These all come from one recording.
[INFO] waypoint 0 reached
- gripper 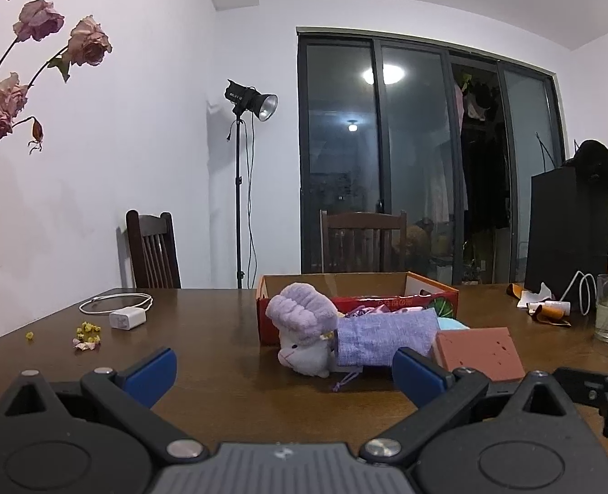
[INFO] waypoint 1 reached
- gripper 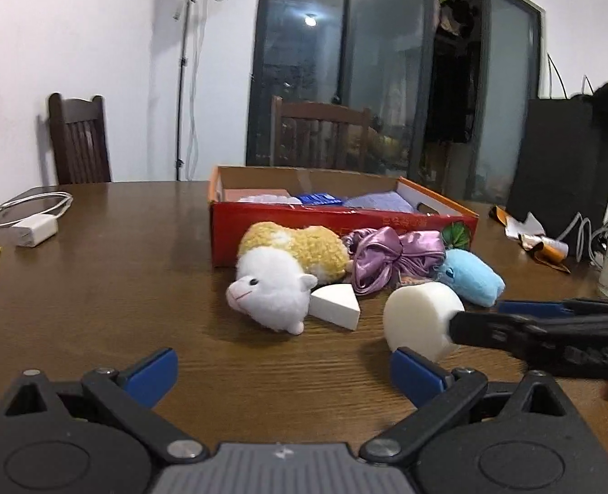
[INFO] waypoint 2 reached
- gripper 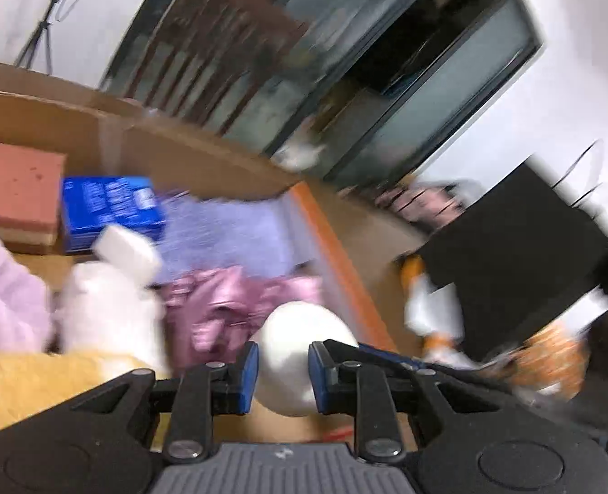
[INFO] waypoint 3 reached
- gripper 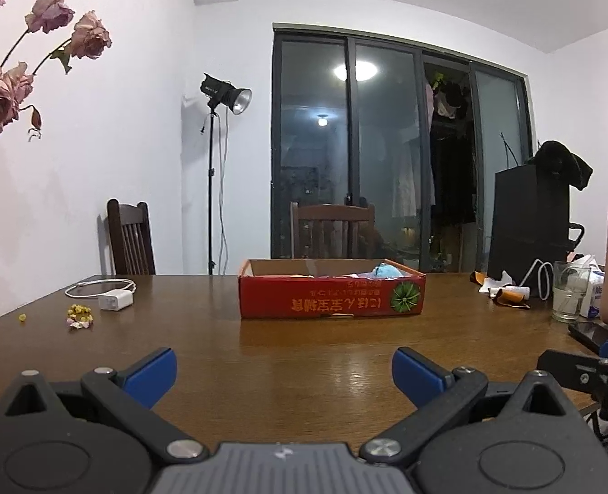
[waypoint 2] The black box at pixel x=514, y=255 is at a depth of 19.2 in.
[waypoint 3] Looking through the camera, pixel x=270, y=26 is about 82.3 in away.
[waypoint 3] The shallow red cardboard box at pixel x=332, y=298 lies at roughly 21.9 in from the camera.
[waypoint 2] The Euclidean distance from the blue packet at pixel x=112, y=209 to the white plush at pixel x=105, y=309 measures 3.6 in.
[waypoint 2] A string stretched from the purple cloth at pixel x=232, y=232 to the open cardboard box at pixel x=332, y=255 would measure 3.4 in.
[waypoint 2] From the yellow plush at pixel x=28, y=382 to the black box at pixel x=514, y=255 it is 23.8 in.
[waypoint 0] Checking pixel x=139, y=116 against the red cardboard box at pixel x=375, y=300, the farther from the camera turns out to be pixel x=139, y=116.
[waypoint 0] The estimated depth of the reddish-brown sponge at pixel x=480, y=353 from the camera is 12.4 in.
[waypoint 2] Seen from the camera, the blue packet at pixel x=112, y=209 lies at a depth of 8.0 in.
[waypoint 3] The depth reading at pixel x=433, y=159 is 98.6 in.
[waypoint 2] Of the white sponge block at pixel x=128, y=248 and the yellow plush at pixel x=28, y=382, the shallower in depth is the yellow plush.
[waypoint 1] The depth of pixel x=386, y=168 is 90.5 in.
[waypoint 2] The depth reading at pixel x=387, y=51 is 78.2 in.
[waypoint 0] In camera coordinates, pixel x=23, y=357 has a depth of 14.2 in.
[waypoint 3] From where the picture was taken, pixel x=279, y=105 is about 88.7 in away.
